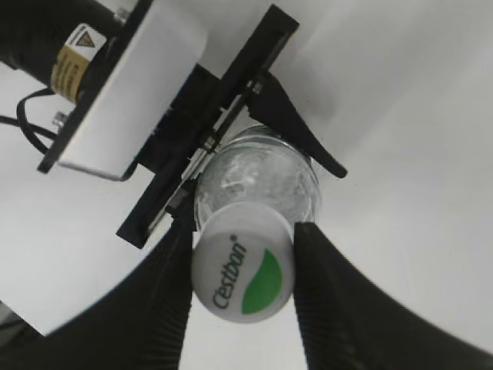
Compared with the white cap located at 243,254, does the bottle located at 257,189 need the focus ring turned more toward infinity?

yes

Would the bottle located at 257,189 need a longer hook than the white cap located at 243,254 to pull it in to the camera?

yes

Which of the white cap located at 243,254 or the bottle located at 257,189 sits with a smaller gap to the image's upper border?

the bottle

